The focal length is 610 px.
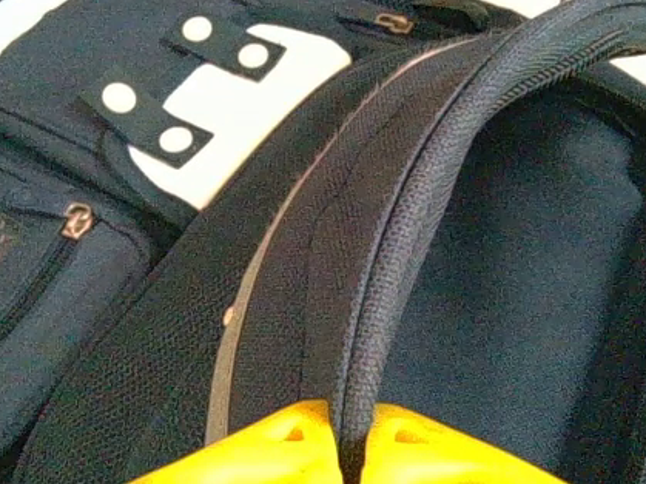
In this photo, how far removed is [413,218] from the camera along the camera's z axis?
0.298 ft

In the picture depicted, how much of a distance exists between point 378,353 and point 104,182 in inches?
8.18

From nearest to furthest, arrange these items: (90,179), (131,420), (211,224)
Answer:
(131,420)
(211,224)
(90,179)

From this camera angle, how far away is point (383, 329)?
87 millimetres

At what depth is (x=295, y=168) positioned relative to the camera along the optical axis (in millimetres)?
231

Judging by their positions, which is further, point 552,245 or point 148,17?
point 148,17

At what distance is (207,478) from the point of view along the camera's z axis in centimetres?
7.1

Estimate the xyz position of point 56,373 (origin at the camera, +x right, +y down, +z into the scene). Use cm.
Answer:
(-10.3, 5.1, 23.9)

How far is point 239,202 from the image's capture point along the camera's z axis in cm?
23.1

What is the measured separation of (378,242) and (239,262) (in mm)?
130

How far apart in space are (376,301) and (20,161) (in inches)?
9.41

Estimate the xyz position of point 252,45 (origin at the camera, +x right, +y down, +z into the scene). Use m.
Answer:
(-0.034, -0.096, 0.294)

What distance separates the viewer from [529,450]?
19.0cm

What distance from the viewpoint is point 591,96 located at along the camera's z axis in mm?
233

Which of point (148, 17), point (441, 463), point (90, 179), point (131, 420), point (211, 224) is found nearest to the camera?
point (441, 463)

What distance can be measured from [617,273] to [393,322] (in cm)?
15.5

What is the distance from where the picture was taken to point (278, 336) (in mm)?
110

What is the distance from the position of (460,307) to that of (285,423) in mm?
133

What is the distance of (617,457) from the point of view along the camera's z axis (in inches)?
7.15

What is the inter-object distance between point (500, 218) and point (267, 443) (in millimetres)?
165

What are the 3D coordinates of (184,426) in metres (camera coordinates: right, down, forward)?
(-0.042, 0.056, 0.187)

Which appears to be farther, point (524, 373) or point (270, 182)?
point (270, 182)

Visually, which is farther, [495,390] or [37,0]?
[37,0]
